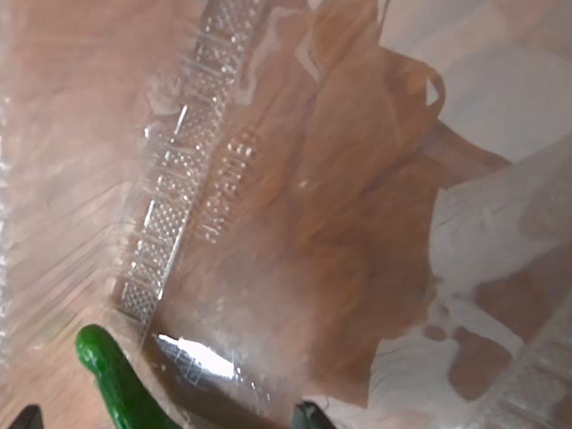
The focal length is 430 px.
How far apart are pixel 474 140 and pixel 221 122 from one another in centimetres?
4.9

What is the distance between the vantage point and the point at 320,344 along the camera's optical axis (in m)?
0.110

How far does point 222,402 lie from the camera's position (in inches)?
4.65

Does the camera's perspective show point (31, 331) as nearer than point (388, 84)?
No

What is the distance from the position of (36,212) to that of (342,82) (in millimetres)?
83

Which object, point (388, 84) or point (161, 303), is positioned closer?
point (388, 84)

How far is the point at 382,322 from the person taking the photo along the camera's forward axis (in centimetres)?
10.6

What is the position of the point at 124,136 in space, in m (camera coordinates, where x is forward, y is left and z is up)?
(0.097, 0.039, 0.017)

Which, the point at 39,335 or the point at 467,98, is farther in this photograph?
the point at 39,335

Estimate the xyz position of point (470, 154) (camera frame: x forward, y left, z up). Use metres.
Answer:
(0.093, -0.033, 0.011)

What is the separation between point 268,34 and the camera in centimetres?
8.8

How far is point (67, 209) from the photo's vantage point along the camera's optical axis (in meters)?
0.105

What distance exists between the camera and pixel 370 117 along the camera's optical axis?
0.092m

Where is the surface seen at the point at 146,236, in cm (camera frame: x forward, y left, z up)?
(10.5, 3.5, -0.5)

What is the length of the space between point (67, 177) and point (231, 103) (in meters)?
0.047

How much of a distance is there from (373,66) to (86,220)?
0.247 feet

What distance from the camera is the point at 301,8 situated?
0.086 meters

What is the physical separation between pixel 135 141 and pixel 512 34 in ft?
0.248

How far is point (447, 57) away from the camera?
3.45 inches

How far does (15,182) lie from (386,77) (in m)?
0.093

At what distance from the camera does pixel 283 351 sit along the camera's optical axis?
11.1cm
